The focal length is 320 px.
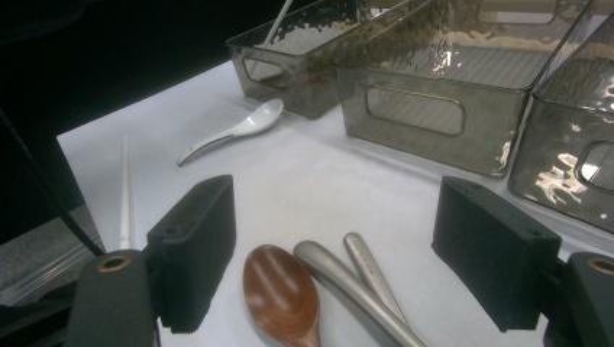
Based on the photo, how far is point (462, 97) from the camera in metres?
0.22

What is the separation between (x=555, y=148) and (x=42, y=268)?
1610mm

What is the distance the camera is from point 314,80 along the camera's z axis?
33.6cm

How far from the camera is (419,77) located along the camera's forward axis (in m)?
0.23

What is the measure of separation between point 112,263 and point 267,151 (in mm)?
273

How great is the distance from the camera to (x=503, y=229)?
0.235 feet

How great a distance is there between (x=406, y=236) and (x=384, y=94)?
0.419 ft

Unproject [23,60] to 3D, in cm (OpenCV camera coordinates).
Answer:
(-84.7, -34.1, 93.8)

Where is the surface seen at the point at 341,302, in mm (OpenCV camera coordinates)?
(21, 79, 192)

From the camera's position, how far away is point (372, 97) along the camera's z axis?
28.5 centimetres

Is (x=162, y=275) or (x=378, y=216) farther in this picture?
(x=378, y=216)

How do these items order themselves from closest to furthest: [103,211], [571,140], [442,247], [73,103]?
[442,247]
[571,140]
[103,211]
[73,103]

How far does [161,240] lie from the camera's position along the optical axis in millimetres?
66

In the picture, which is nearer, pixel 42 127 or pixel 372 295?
pixel 372 295

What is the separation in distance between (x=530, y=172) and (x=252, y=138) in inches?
10.33

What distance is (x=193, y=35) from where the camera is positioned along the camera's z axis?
1.09 m

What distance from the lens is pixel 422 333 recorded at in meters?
0.17
